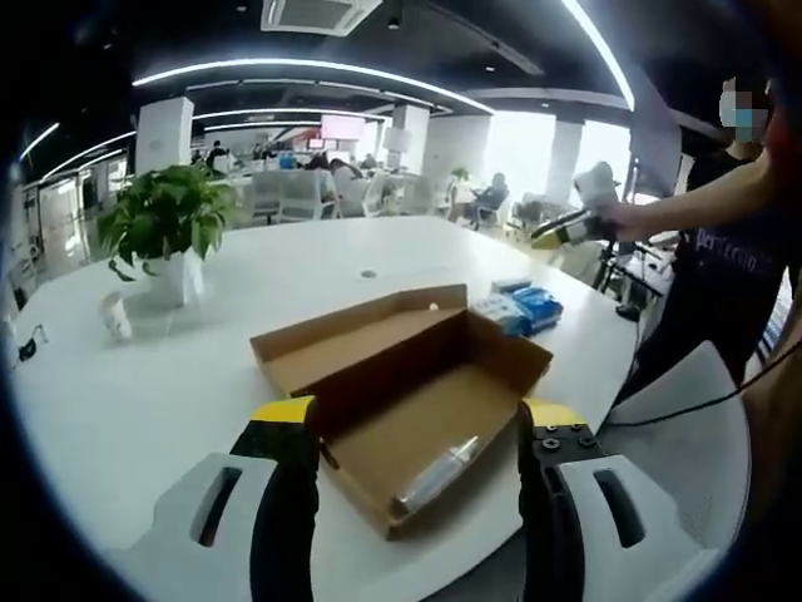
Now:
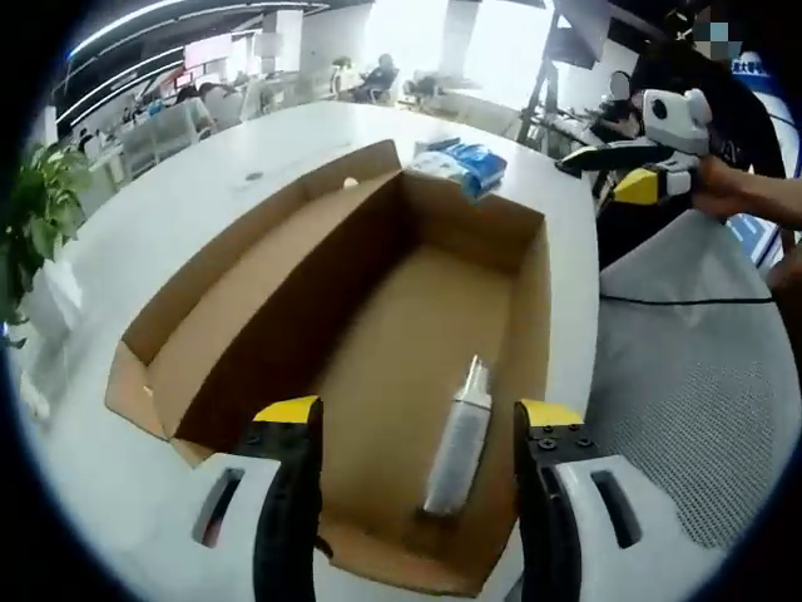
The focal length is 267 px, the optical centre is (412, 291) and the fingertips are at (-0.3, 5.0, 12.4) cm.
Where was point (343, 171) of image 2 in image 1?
[430, 297]
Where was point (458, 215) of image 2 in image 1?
[495, 346]
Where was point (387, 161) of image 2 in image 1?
[459, 300]
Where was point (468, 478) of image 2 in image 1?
[432, 491]
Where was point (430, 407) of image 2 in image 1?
[432, 453]
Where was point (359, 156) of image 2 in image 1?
[442, 290]
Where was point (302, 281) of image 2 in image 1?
[378, 361]
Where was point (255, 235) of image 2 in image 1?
[359, 321]
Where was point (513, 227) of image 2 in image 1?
[528, 361]
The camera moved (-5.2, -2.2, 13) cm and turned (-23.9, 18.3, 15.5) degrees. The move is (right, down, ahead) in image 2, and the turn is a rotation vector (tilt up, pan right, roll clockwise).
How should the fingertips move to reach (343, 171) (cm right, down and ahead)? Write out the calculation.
In image 1: (430, 297)
Lens distortion: too large to triangulate
Depth ≈ 28.3 cm
Right of the camera ≈ -8.0 cm
Down from the camera ≈ -14.1 cm
From the fingertips = (right, down, depth) − fingertips = (-8.0, -14.1, 28.3) − (-0.3, 5.0, 12.4) = (-7.7, -19.1, 15.9) cm
Between the fingers? no
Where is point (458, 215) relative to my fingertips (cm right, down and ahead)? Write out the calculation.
In image 1: (495, 346)
Lens distortion: too large to triangulate
Depth ≈ 26.7 cm
Right of the camera ≈ 4.8 cm
Down from the camera ≈ -8.0 cm
From the fingertips = (right, down, depth) − fingertips = (4.8, -8.0, 26.7) − (-0.3, 5.0, 12.4) = (5.1, -13.0, 14.3) cm
Between the fingers? no
